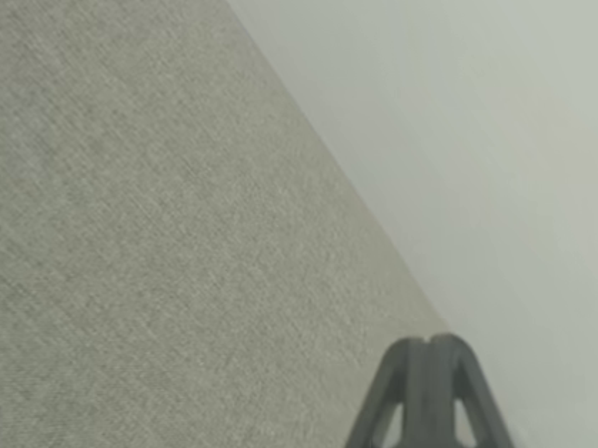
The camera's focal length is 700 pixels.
Farther one, the spot at [286, 418] or the spot at [570, 37]?
a. the spot at [570, 37]
b. the spot at [286, 418]
a.
I want to know how far the spot at [106, 136] is from the spot at [96, 156].
a. 1.1cm
b. 2.5cm
c. 5.3cm
d. 11.4cm
a.
For the log: distance between the spot at [132, 345] and the spot at [286, 418]?
a. 6.9cm
b. 3.4cm
c. 13.8cm
d. 27.7cm
a.
I need to know: is the spot at [106, 136] over 10cm from the camera?
a. No
b. Yes
b.
Estimate depth: the spot at [161, 183].
a. 27.2cm
b. 16.2cm
c. 9.6cm
d. 5.7cm
a.
Which of the spot at [112, 146] and the spot at [132, 345] is at the front, depth-wise?
a. the spot at [132, 345]
b. the spot at [112, 146]
a.
Tell me if the spot at [96, 156] is beyond 50cm from the camera.
a. No
b. Yes
a.
What is the true 3D distance from the spot at [112, 146] to the spot at [570, 37]?
a. 21.2cm
b. 42.3cm
b.
